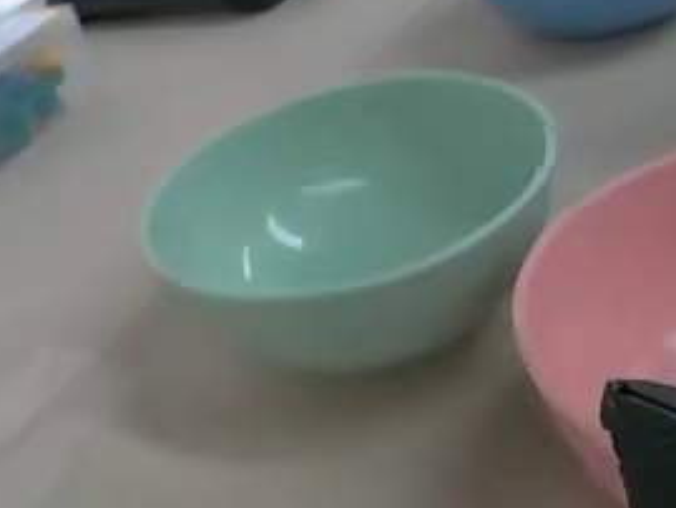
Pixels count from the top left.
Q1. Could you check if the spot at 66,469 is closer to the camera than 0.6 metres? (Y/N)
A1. Y

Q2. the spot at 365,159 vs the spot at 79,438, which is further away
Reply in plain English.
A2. Farther: the spot at 365,159

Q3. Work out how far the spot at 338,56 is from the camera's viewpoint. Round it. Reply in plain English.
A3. It's 0.55 metres away.

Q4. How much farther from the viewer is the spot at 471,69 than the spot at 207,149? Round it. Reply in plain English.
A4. It's 0.13 metres farther away.

